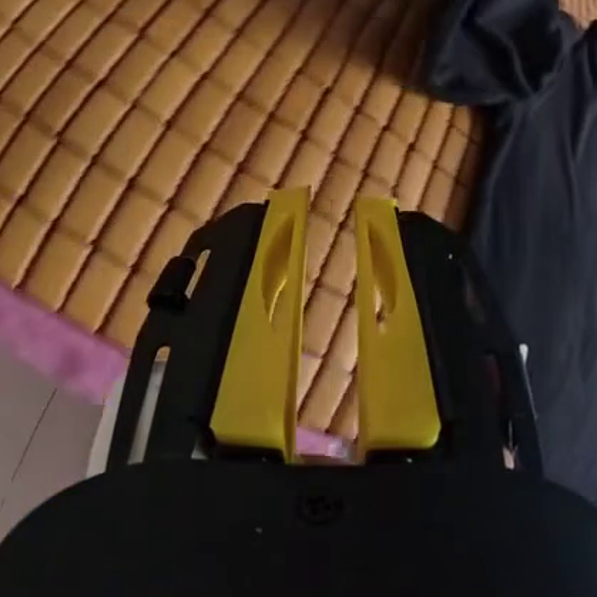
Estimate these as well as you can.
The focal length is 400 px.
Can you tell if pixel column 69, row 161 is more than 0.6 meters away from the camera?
no
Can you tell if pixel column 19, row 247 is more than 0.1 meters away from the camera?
yes
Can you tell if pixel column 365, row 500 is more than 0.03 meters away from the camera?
yes
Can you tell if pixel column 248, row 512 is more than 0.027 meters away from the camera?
yes
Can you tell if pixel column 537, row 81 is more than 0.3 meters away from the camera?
yes
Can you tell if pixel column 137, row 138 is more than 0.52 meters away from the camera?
no
